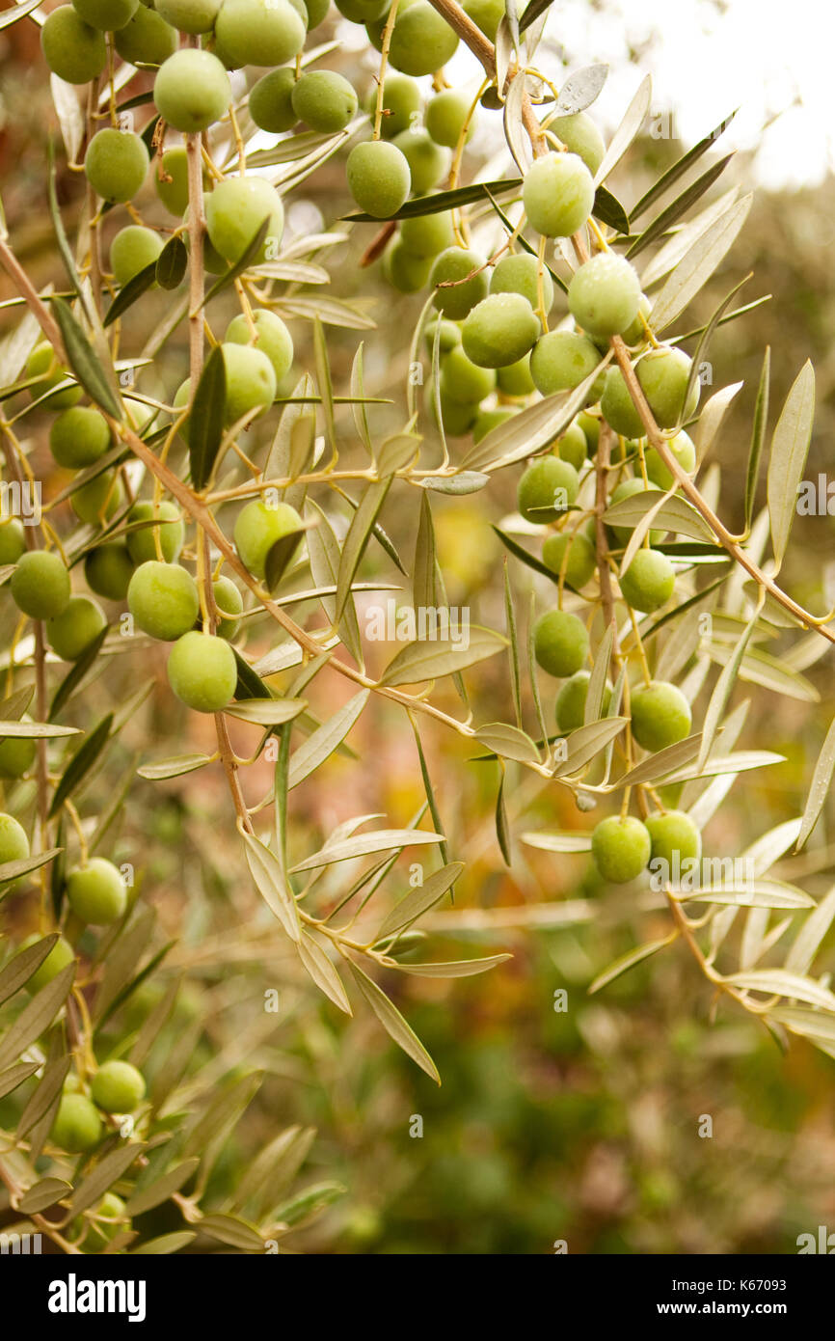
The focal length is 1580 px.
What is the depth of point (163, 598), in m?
0.40
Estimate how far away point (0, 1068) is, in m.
0.47
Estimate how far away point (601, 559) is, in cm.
47.0
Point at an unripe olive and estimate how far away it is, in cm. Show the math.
Location: (605, 295)
Edges: (598, 338), (610, 253)
Span in the image = √((610 − 598)² + (338 − 253)²) = 86 px
Physical span ≈ 2.1 cm
Distance from the camera = focal length × physical span / span in the image = 1580 × 2.1 / 86 = 38.6 cm
